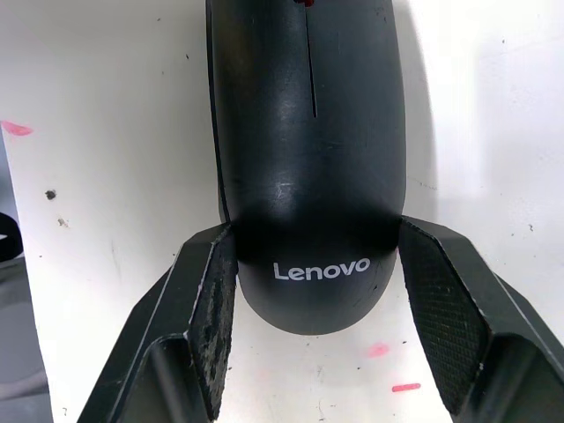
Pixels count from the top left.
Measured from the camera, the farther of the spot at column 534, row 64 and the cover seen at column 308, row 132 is the spot at column 534, row 64.
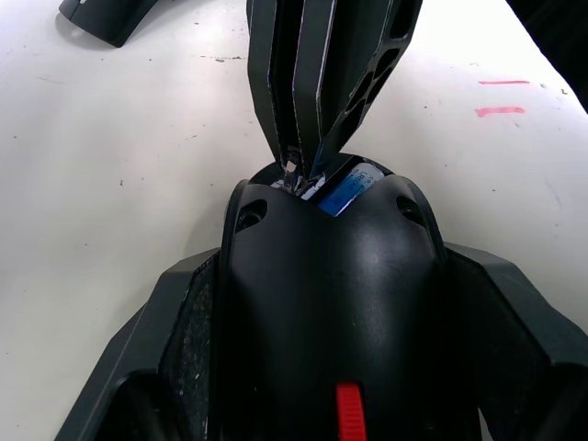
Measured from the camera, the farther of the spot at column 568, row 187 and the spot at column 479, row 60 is the spot at column 479, row 60.
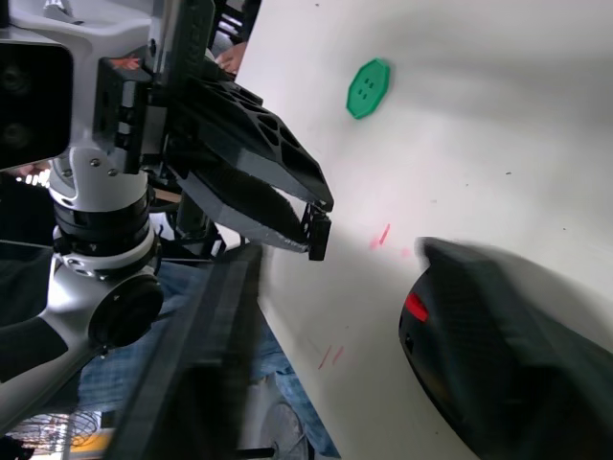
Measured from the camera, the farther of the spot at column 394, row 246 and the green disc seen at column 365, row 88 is the green disc seen at column 365, row 88.
